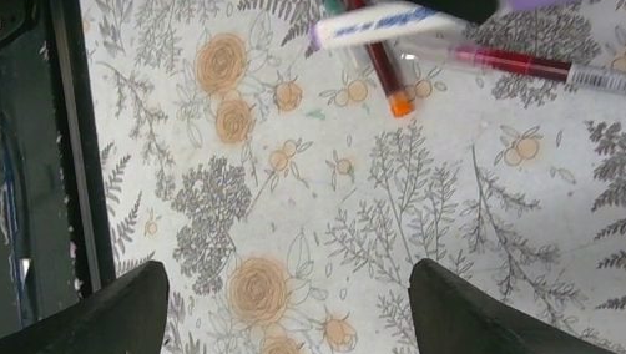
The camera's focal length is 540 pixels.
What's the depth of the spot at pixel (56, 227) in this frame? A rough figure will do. 39 cm
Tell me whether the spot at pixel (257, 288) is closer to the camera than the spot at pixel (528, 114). No
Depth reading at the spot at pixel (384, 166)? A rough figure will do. 29 cm
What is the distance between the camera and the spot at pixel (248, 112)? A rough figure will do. 33 cm
